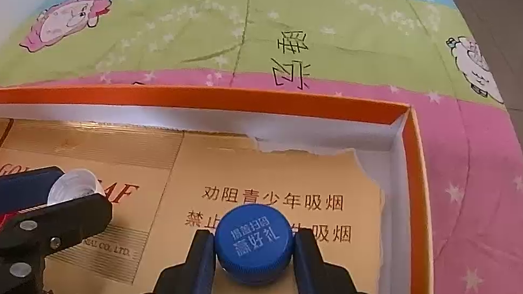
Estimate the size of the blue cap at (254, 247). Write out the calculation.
Actual span ~ 3.2 cm
Endpoints: (254, 203), (254, 286)
Span in the image = 286 - 203 = 83 px
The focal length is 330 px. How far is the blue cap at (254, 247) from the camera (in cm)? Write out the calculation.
Distance from the camera = focal length * actual span / span in the image = 330 * 3.2 / 83 = 12.7 cm
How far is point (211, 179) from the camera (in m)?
0.158
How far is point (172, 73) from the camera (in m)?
0.211
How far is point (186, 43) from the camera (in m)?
0.231
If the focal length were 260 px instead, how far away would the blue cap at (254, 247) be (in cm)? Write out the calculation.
Distance from the camera = focal length * actual span / span in the image = 260 * 3.2 / 83 = 10.0 cm
